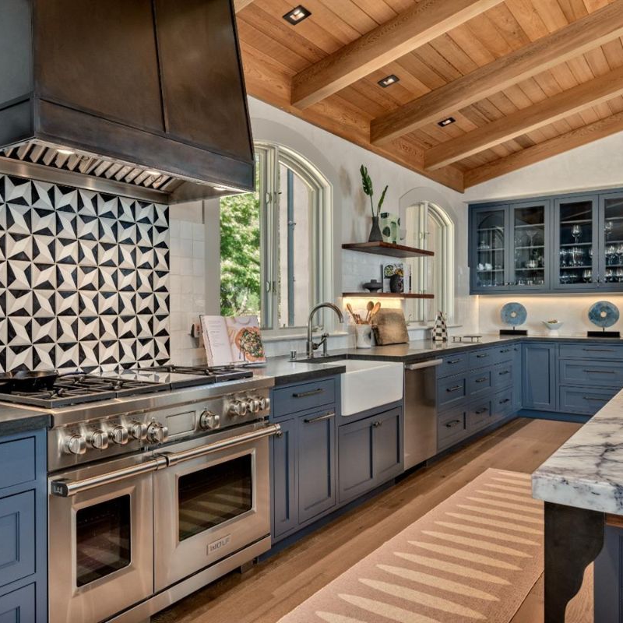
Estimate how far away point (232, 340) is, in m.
3.234
